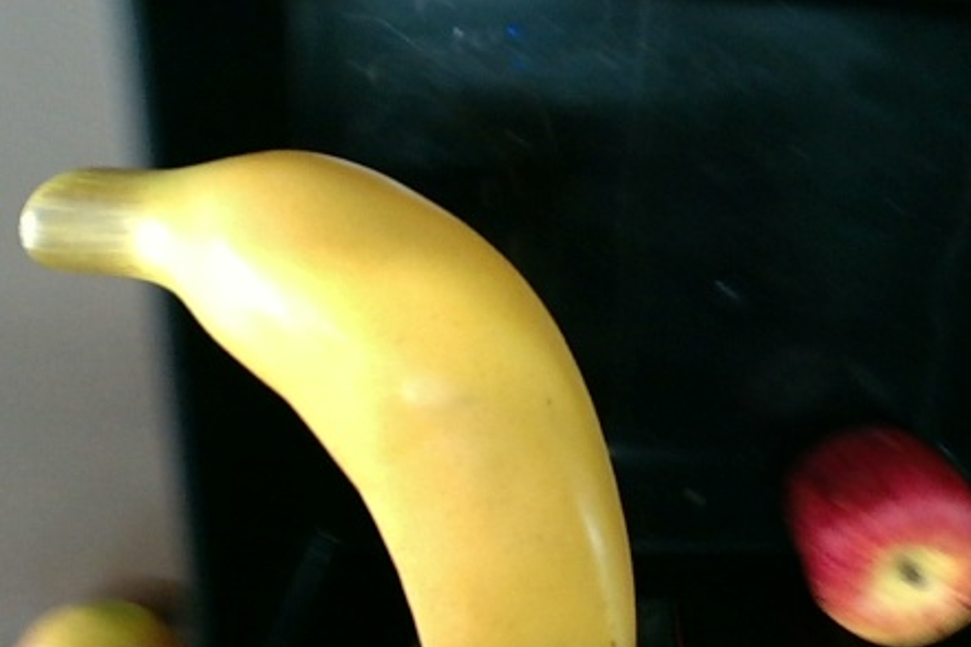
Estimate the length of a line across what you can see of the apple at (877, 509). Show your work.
Actual size ≈ 8.1 cm
Endpoints: (840, 433), (941, 637)
Apparent size = √((941 − 840)² + (637 − 433)²) = 228 px
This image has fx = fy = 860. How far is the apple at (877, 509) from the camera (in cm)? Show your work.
Depth = focal length × actual size / apparent size = 860 × 8.1 / 228 = 30.6 cm
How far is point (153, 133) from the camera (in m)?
0.19
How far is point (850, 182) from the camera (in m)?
0.30
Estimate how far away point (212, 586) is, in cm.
24.1
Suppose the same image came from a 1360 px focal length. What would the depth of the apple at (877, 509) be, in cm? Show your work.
Depth = focal length × actual size / apparent size = 1360 × 8.1 / 228 = 48.3 cm
